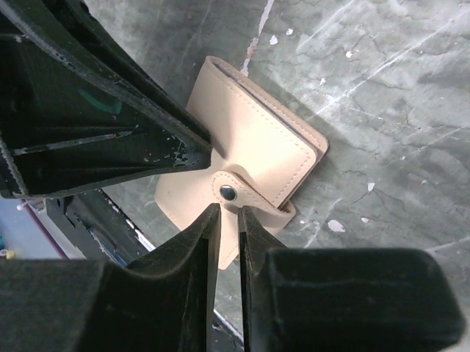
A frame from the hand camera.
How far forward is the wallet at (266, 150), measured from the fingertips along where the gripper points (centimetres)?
Approximately 1.3 cm.
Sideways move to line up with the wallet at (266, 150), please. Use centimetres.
For the wallet at (266, 150): 1.5 cm to the right.
